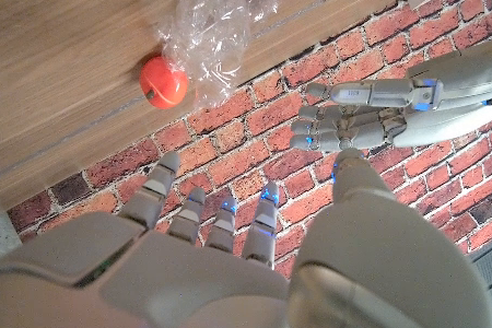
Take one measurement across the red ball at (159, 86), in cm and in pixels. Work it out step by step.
Physical span ~ 4.5 cm
Edges: (150, 101), (172, 70)
Span in the image = sqrt((172 - 150)**2 + (101 - 70)**2) = 38 px
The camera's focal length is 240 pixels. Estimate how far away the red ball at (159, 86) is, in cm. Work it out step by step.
Depth = focal length * physical span / span in the image = 240 * 4.5 / 38 = 28.4 cm
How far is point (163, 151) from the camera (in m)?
0.660
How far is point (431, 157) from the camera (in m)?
0.813
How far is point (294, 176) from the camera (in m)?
0.728
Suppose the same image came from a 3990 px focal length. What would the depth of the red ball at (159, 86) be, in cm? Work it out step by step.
Depth = focal length * physical span / span in the image = 3990 * 4.5 / 38 = 472.5 cm
